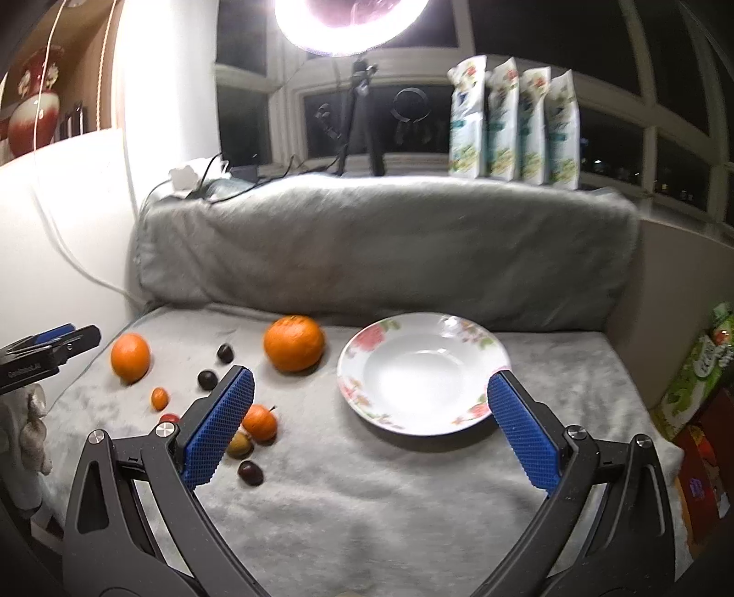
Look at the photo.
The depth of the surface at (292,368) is 30.6 centimeters.
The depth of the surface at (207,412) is 7.4 centimeters.
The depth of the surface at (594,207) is 25.7 centimeters.
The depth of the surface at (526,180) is 42.5 centimeters.
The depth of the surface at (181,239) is 40.8 centimeters.
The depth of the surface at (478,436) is 22.3 centimeters.
